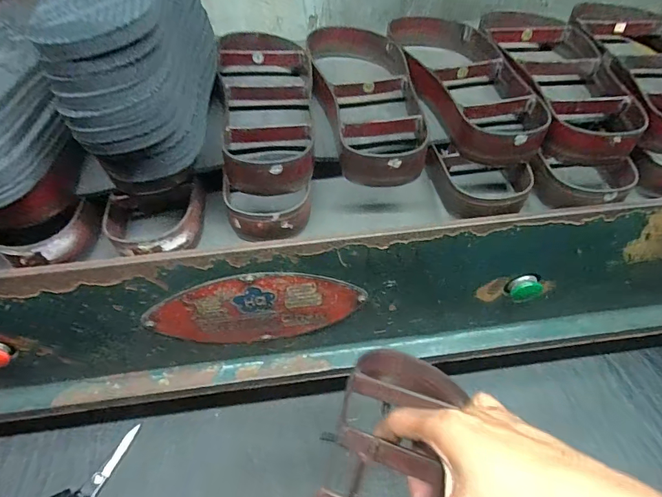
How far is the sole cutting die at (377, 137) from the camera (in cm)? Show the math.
Edge pixels: (341, 26), (396, 186)
True span ≈ 19.8 cm
Apparent span = √((396 - 341)² + (186 - 26)²) = 169 px
Focal length ≈ 410 px
Distance from the camera = focal length · true span / apparent span = 410 · 19.8 / 169 = 48.0 cm
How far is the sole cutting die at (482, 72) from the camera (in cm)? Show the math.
Edge pixels: (407, 16), (528, 160)
True span ≈ 22.7 cm
Apparent span = √((528 - 407)² + (160 - 16)²) = 188 px
Distance from the camera = focal length · true span / apparent span = 410 · 22.7 / 188 = 49.5 cm
